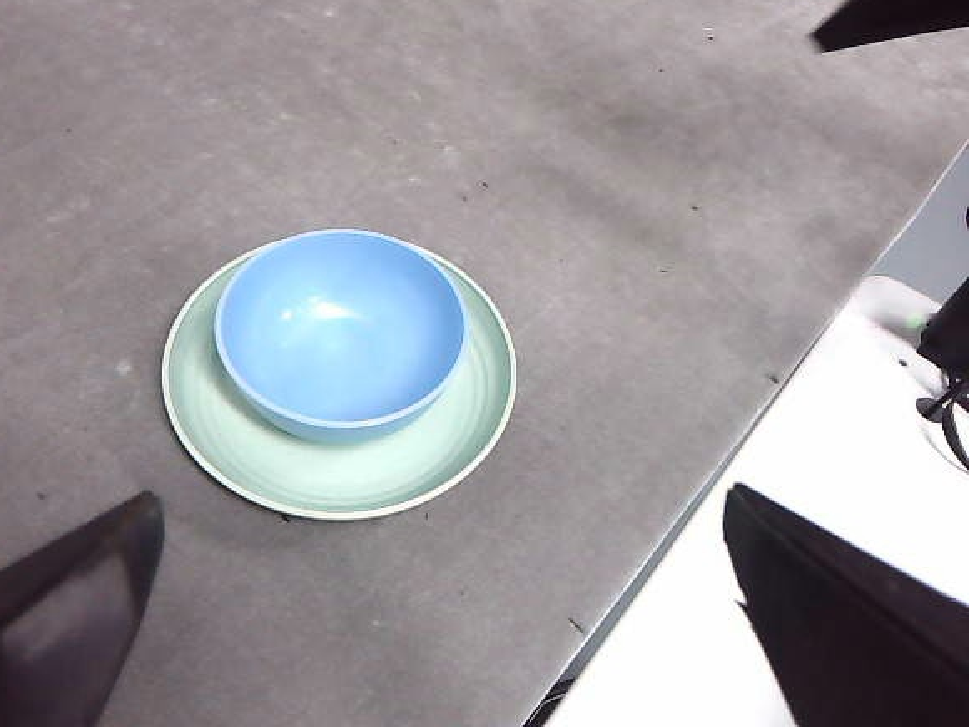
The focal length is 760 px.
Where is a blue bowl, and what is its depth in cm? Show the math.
Pixel: (339, 325)
Endpoints: (216, 335), (465, 335)
Size in the image = 465 - 216 = 249 px
True size: about 14.1 cm
Distance from the camera = focal length * true size / size in the image = 760 * 14.1 / 249 = 43.0 cm
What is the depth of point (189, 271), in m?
0.494
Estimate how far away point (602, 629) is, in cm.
38.6
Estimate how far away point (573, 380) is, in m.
0.478
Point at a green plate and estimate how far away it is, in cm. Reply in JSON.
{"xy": [388, 475], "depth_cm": 42.1}
